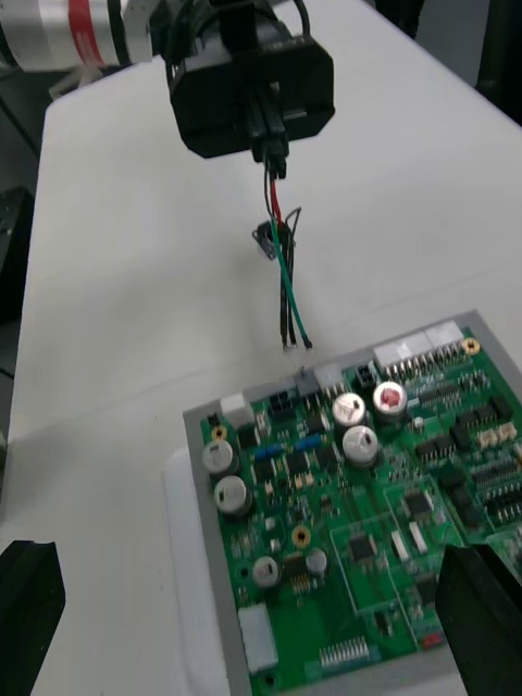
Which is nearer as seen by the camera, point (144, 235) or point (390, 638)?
point (390, 638)

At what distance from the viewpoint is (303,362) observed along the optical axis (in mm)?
433

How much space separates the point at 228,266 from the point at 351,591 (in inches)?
16.19

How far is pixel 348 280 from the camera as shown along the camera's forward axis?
475 millimetres

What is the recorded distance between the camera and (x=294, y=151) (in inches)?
24.95

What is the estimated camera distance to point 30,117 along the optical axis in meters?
2.782

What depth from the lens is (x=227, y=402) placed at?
23.7cm

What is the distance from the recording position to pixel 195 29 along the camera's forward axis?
34.0 centimetres

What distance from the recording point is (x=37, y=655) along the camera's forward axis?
0.289 feet

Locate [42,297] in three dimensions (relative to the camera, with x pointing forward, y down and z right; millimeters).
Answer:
(603, -73, -301)

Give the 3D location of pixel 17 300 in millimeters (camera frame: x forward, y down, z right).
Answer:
(1743, -199, -973)

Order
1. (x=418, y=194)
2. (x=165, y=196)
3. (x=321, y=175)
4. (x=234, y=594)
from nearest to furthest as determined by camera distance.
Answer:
(x=234, y=594)
(x=418, y=194)
(x=321, y=175)
(x=165, y=196)

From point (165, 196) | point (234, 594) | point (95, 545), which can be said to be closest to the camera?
point (234, 594)

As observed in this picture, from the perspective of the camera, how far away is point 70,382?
50.1cm

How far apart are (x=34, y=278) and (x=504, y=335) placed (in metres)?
0.615

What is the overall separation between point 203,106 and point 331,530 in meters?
0.293

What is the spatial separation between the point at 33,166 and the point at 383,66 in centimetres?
234.1

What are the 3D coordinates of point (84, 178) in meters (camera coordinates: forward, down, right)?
(0.754, -0.303, -0.303)

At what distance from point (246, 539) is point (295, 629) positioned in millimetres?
46

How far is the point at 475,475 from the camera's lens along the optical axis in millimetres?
206

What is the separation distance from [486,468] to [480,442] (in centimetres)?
1.3

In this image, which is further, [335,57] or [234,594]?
[335,57]

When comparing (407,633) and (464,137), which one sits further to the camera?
(464,137)
